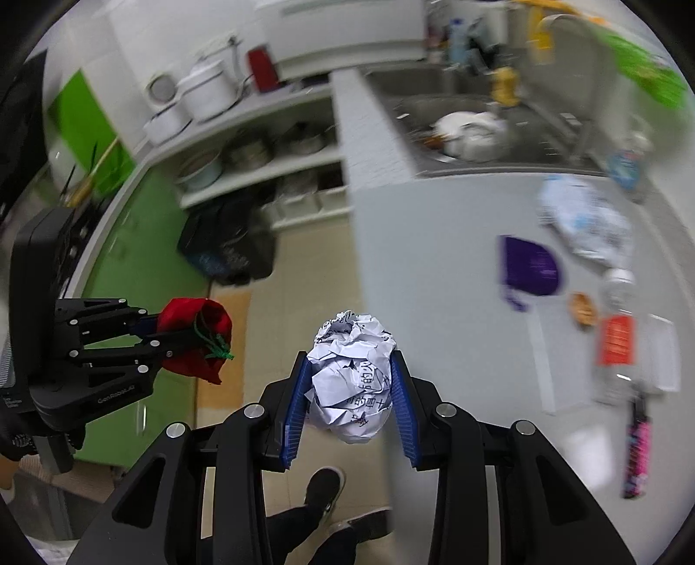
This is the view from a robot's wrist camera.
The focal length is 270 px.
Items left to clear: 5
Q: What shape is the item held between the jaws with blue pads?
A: Roughly round, like a ball
Q: Is the camera more than 0.045 metres away from the crumpled white printed paper ball near x=352, y=376?
A: Yes
Q: What's the depth of pixel x=438, y=303 in this frame?
A: The depth is 0.227 metres.
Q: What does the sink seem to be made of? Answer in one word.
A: Metal
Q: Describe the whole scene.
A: This is a kitchen seen from above, with a pale counter, a sink, green cabinets and open shelves holding pots. Two black grippers are in view, each holding something, and a few small items are scattered on the counter. Someone's dark shoes can be seen on the tiled floor below.
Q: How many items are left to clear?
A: There are 5 items left to clear.
